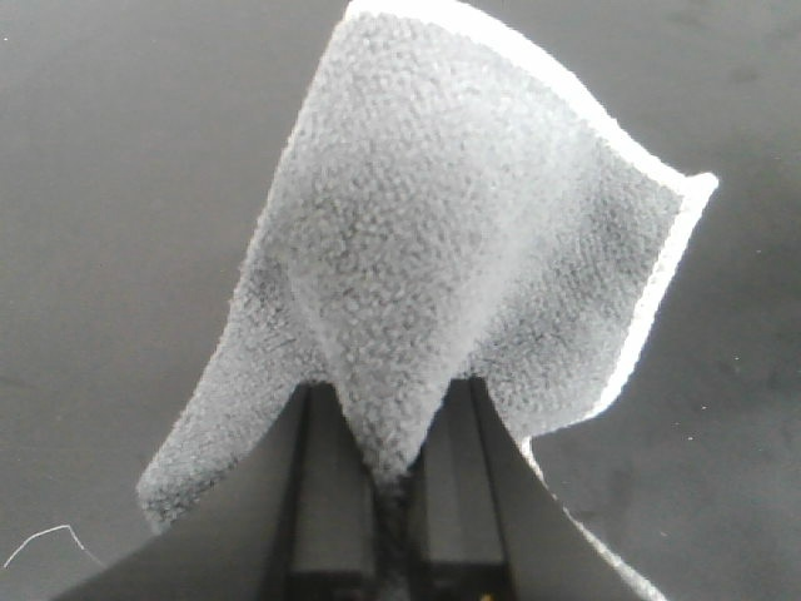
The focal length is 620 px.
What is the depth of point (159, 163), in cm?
45.6
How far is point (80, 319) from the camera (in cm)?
39.8
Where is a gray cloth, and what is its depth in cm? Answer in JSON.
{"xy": [464, 238], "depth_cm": 10.6}
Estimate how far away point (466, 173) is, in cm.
10.5
